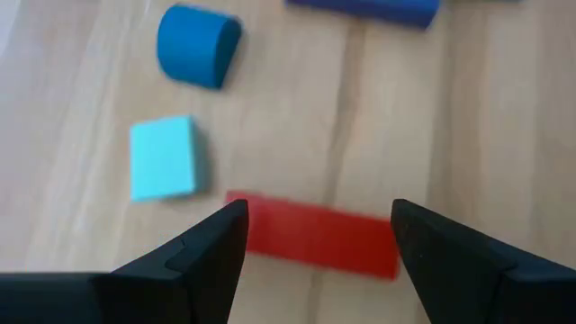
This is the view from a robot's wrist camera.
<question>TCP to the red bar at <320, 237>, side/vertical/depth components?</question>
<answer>Right by 0.003 m, down by 0.014 m and forward by 0.008 m</answer>
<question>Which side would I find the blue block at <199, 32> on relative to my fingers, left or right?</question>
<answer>Left</answer>
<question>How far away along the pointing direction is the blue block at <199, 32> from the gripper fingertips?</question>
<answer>0.048 m</answer>
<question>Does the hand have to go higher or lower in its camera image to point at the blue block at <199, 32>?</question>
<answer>Up</answer>
